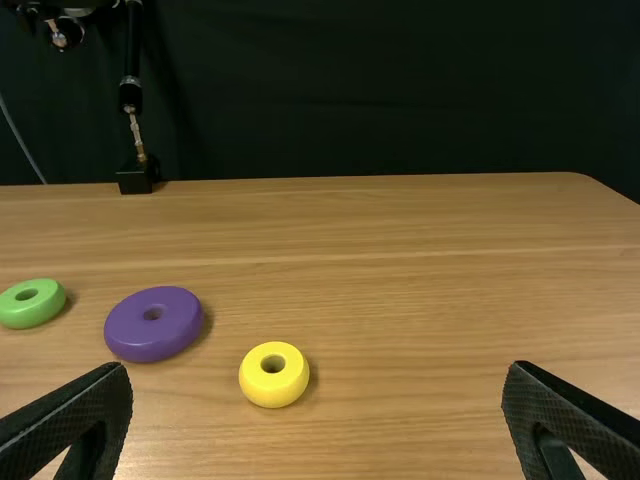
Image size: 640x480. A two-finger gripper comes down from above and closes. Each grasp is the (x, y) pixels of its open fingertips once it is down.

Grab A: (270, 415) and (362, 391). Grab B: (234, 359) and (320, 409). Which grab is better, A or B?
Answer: B

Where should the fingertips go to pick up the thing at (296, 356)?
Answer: [[225, 387], [322, 374]]

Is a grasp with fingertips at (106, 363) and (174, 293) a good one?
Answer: Yes

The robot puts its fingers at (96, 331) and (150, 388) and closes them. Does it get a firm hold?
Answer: No

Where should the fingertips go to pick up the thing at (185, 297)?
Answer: [[98, 347], [209, 310]]

